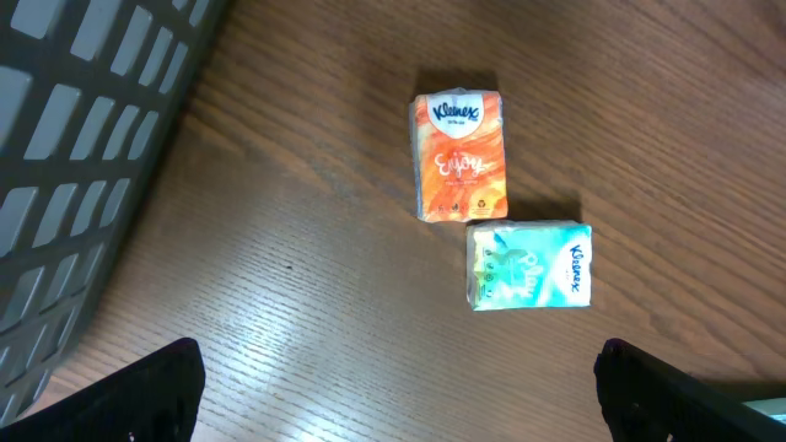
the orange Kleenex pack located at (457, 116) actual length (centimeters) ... 7.6
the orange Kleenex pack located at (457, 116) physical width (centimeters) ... 5.3
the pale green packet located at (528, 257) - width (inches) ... 2.0
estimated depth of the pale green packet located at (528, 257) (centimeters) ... 23.7
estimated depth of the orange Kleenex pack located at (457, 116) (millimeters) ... 229
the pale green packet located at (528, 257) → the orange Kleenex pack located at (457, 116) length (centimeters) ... 9.3
